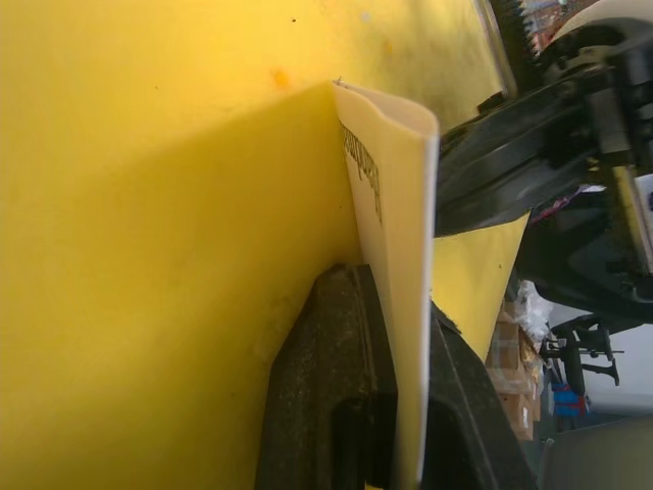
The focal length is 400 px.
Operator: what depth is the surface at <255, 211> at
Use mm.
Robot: 80
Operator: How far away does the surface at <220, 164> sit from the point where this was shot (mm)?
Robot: 75
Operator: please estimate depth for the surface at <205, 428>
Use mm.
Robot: 69
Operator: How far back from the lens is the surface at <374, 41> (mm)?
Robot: 128
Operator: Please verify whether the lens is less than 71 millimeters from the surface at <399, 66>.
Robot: No
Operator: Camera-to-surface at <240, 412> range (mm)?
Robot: 73
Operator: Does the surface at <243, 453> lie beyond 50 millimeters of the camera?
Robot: Yes
